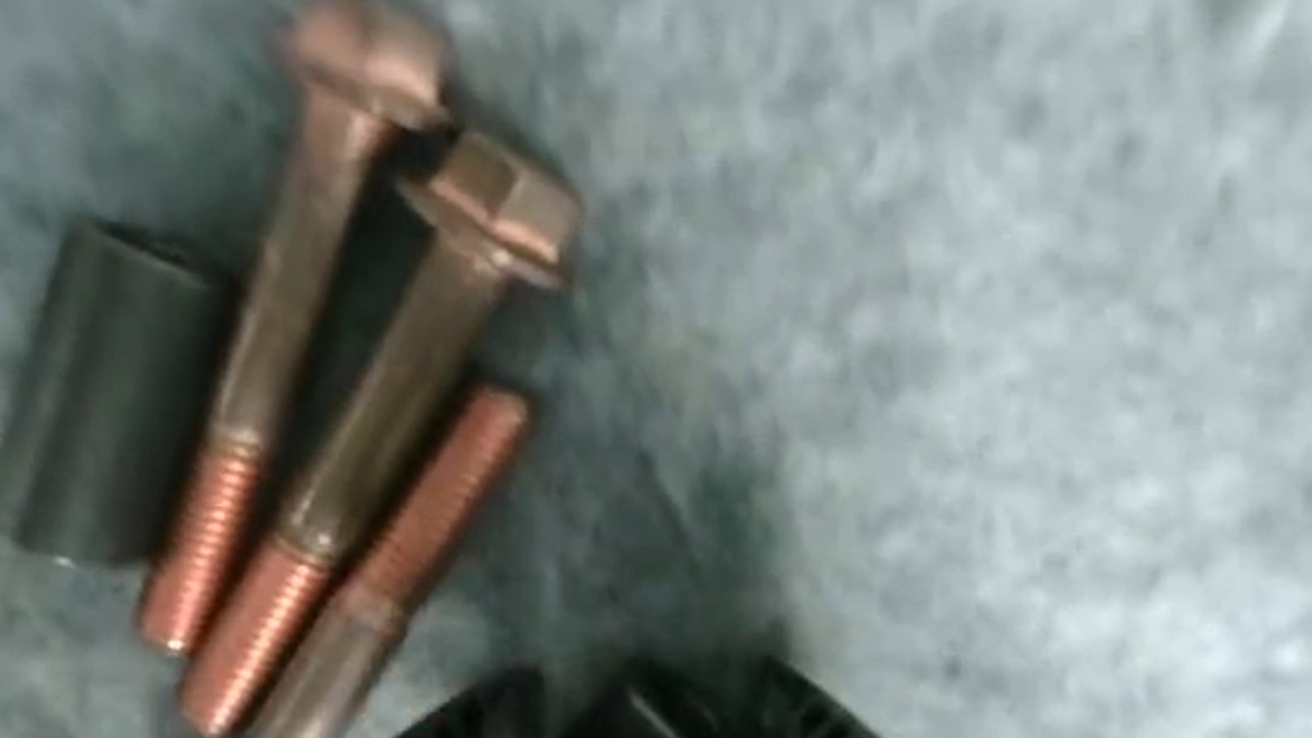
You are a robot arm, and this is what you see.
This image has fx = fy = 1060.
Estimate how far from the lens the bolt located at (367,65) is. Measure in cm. 9.8
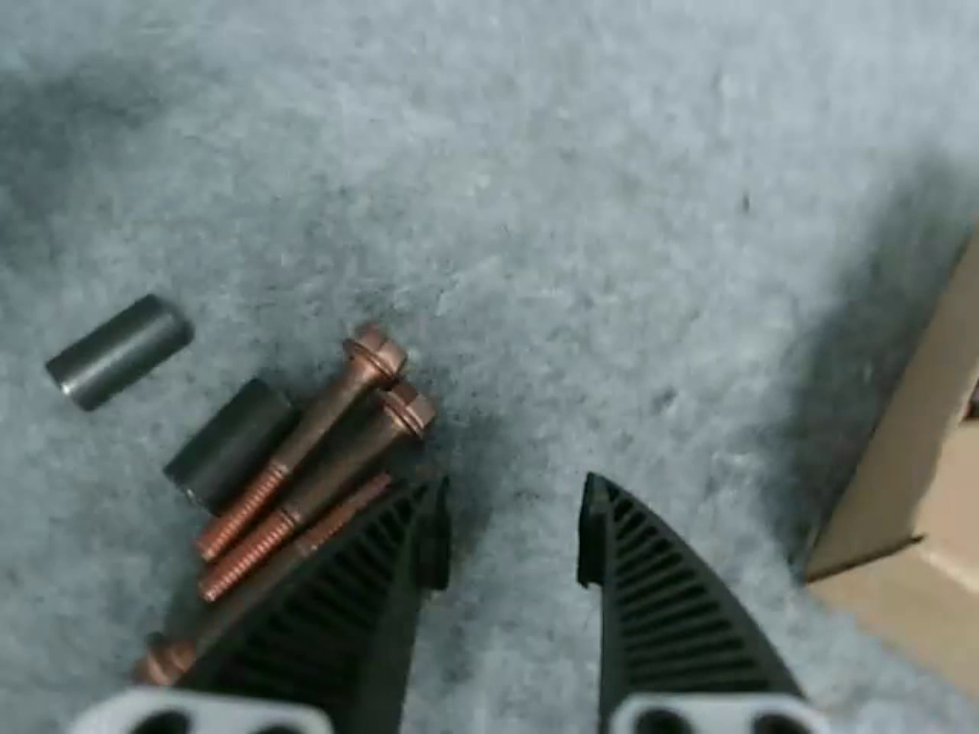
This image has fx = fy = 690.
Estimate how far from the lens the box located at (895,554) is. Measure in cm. 13.6
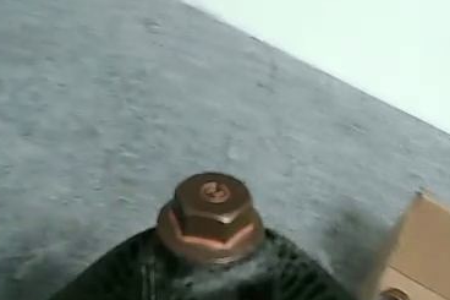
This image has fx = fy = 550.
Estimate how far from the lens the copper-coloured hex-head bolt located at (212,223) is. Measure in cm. 10.1
